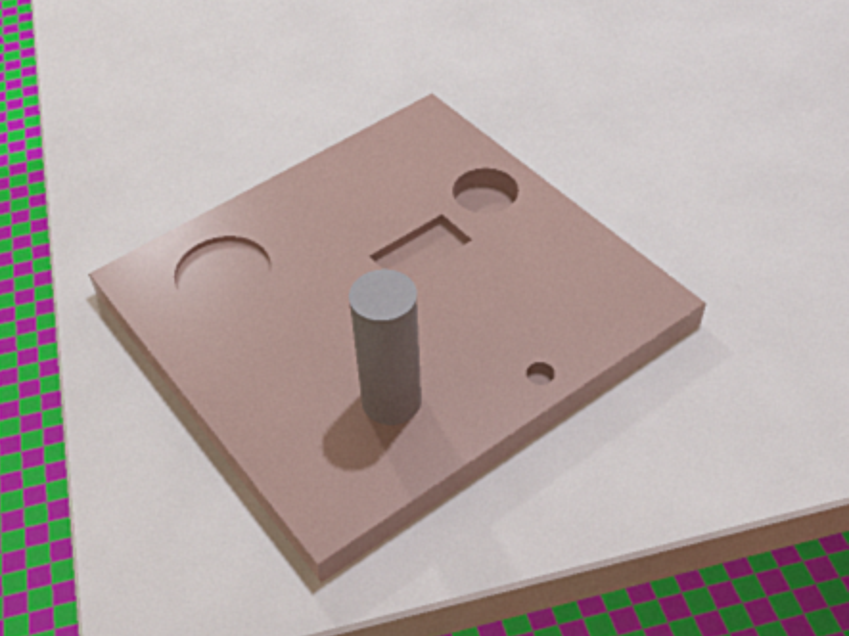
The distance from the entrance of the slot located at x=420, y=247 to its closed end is 0.6 cm.
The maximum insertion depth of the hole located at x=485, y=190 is 1.2 cm.
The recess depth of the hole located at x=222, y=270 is 0.4 cm.
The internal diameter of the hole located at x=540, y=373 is 1.3 cm.
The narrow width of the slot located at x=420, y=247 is 2.4 cm.
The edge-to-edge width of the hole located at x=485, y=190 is 3.4 cm.
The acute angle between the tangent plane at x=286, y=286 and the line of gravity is 90°.
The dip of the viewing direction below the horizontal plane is 49°.
